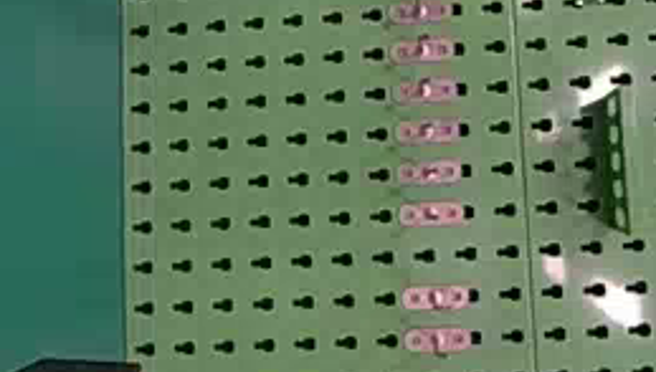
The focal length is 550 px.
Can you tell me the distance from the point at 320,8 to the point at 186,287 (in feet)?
1.256

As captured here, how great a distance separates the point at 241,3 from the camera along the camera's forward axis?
702 mm

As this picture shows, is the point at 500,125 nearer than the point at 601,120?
No

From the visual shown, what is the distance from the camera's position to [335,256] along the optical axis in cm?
69.9

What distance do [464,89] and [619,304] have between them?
317mm

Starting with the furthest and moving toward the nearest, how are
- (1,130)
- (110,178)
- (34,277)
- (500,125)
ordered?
(110,178)
(500,125)
(34,277)
(1,130)

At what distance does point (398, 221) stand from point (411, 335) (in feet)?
0.444

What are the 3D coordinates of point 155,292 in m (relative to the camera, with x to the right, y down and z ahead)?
(-0.208, 0.130, 0.723)

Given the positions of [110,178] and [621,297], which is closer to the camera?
[621,297]

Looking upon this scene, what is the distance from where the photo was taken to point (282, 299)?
69.0 cm

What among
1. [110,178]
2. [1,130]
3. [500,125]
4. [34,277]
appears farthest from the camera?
[110,178]

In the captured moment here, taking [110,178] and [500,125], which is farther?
[110,178]

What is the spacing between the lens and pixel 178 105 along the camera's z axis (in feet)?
2.398

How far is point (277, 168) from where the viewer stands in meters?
0.692

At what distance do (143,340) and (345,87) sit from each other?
0.400 meters

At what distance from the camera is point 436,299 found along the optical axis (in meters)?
0.641

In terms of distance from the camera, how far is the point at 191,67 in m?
0.714

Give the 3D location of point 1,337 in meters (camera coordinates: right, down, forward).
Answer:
(-0.299, 0.140, 0.566)

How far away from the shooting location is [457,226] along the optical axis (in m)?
0.646

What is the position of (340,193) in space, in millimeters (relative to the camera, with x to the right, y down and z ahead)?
(17, 9, 676)

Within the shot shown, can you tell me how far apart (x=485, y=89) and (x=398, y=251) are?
22.2cm

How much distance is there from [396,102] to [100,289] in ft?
1.350

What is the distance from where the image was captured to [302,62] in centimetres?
70.6
